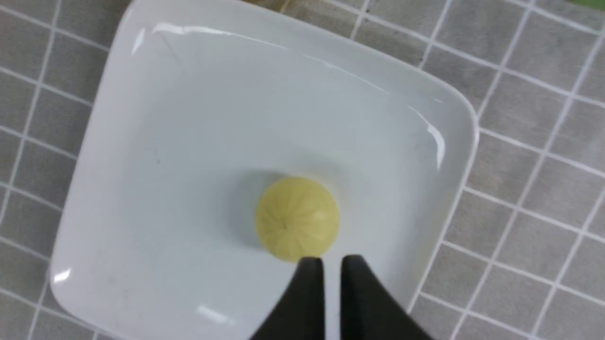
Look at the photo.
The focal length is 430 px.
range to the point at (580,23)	10.6 inches
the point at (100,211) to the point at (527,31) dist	12.3 inches
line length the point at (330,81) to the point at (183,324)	8.0 inches
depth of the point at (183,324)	12.4 inches
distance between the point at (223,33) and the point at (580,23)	8.9 inches
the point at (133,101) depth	11.7 inches
